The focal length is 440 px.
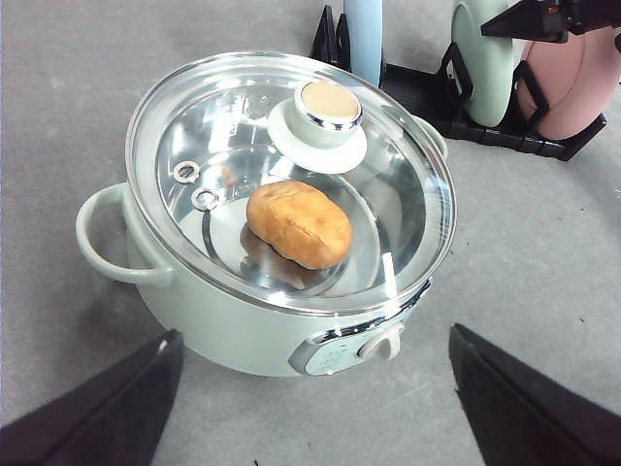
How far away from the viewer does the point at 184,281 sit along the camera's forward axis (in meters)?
0.268

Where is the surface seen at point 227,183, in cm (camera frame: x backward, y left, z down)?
(-41.6, 9.0, -4.7)

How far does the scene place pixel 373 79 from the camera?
19.21 inches

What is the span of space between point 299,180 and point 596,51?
15.71 inches

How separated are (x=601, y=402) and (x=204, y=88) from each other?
485 mm

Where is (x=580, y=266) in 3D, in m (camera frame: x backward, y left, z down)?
(-0.558, -0.324, 0.043)

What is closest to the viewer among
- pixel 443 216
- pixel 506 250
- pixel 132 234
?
pixel 132 234

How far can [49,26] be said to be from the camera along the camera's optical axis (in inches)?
21.11

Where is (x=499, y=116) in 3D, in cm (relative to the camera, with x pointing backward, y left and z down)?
(-59.5, -23.7, -15.6)

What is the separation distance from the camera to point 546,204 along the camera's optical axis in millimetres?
611

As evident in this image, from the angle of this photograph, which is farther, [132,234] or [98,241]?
[98,241]

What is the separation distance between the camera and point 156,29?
587 mm

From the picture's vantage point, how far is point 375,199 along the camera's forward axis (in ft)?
1.423

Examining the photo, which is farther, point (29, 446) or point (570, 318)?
point (570, 318)

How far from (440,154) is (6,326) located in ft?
1.218

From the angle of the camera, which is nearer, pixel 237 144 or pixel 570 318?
pixel 237 144

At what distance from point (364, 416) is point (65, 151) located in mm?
381

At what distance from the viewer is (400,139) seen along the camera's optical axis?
0.393 m

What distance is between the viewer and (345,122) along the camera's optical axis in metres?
0.277

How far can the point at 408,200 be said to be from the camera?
1.270ft

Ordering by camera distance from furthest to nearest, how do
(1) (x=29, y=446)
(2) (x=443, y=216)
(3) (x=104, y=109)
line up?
(3) (x=104, y=109), (2) (x=443, y=216), (1) (x=29, y=446)

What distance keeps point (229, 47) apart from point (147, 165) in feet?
1.258

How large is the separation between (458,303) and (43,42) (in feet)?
1.845
